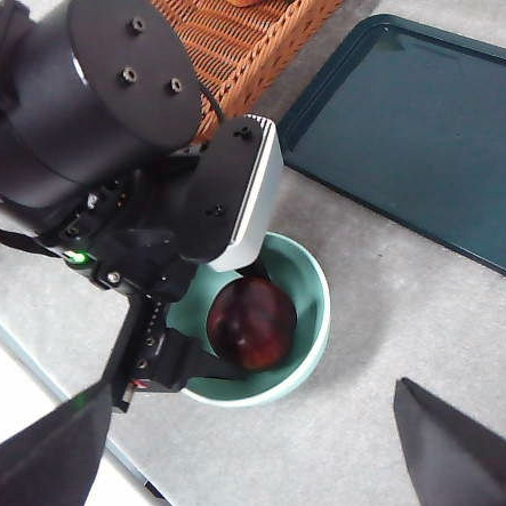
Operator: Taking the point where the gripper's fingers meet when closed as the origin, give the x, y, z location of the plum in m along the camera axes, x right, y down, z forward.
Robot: -0.002, 0.001, 0.189
